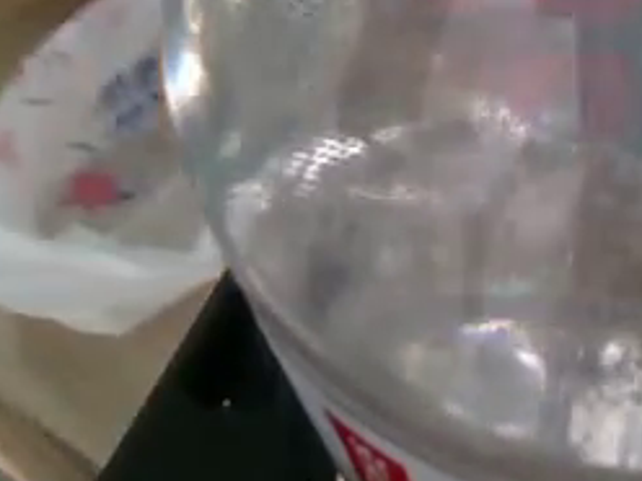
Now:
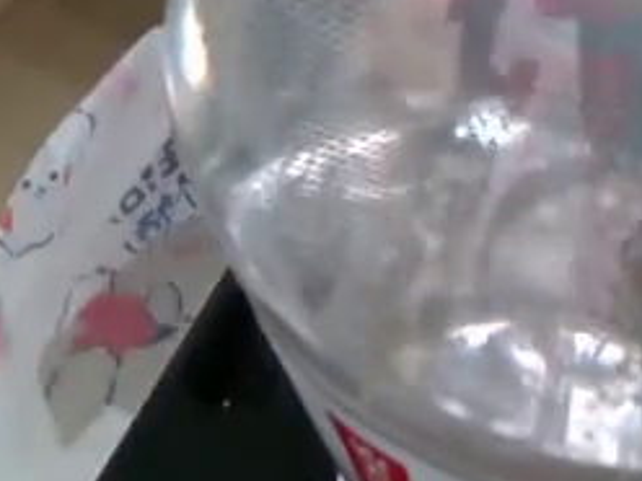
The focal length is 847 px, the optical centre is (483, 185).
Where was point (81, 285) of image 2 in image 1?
[69, 152]
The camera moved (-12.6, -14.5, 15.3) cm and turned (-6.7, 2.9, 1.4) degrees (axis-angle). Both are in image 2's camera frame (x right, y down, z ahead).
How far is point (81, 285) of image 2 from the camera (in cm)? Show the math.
In image 1: (69, 152)
Lens distortion: small
With the camera's turn undone = (69, 152) rotated by (6.7, -2.9, -1.4) degrees = (8, 61)
Parallax in y = 61 - 285 = -224 px
Pixels from centre = 61 - 185 = -124 px
Depth = (focal length * move down - pixels from centre * move ahead) / parallax = (847 * (-14.5) - (-124) * 15.3) / (-224) = (-12281.5 - (-1897.2)) / (-224) = -10384.3 / (-224) = 46.4 cm
